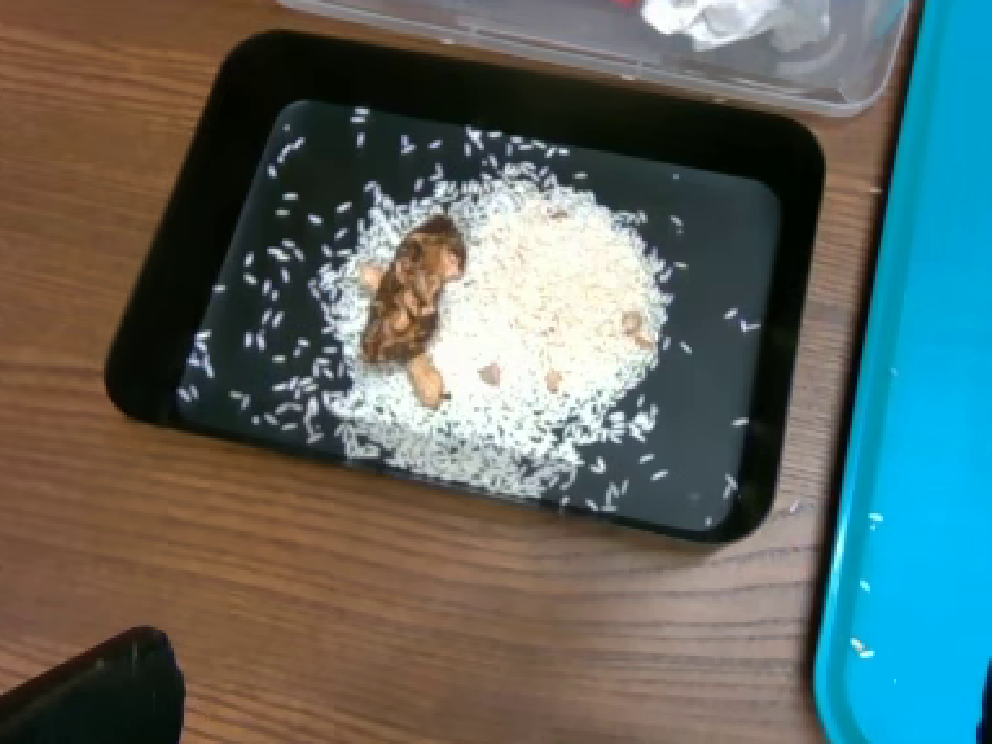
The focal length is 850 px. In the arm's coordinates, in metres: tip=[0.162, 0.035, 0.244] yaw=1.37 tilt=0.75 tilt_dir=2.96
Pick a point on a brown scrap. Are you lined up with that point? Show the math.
Brown scrap: pixel (413, 286)
Spot straight below the gripper: (591, 646)
Error right in the image ≈ -0.078 m
Error up in the image ≈ 0.147 m
Image right, in the arm's axes = (cos(yaw), sin(yaw)) = (cos(1.37), sin(1.37)) = (0.199, 0.980)
Image up, in the arm's axes = (-sin(yaw), cos(yaw)) = (-0.980, 0.199)
Move = error right × image right + error up × image up = -0.078 × (0.199, 0.980) + 0.147 × (-0.980, 0.199) = (-0.160, -0.047) m
Goal = tip + move = (0.162, 0.035) + (-0.160, -0.047) = (0.002, -0.012) m
Length of the move = √((-0.160)² + (-0.047)²) = 0.167 m
Lined up (within 0.02 m)? 0.167 ≥ 0.02, so no
